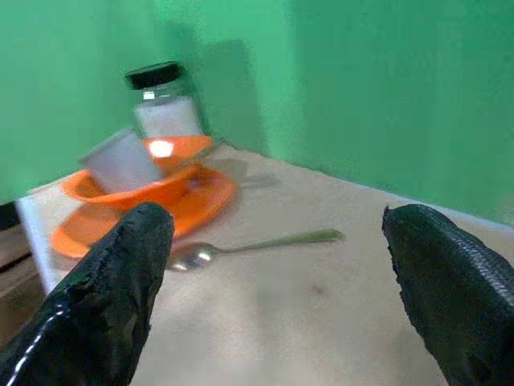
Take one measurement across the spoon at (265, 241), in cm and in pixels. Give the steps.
Real span ~ 17.4 cm
Edge pixels: (171, 260), (330, 229)
Span in the image = sqrt((330 - 171)**2 + (260 - 229)**2) = 162 px
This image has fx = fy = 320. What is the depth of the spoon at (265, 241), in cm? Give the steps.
Depth = focal length * real span / span in the image = 320 * 17.4 / 162 = 34.4 cm
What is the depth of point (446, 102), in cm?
26.7
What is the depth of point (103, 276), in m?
0.064
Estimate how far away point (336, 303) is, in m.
0.264
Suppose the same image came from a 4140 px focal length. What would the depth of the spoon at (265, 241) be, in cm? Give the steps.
Depth = focal length * real span / span in the image = 4140 * 17.4 / 162 = 444.7 cm
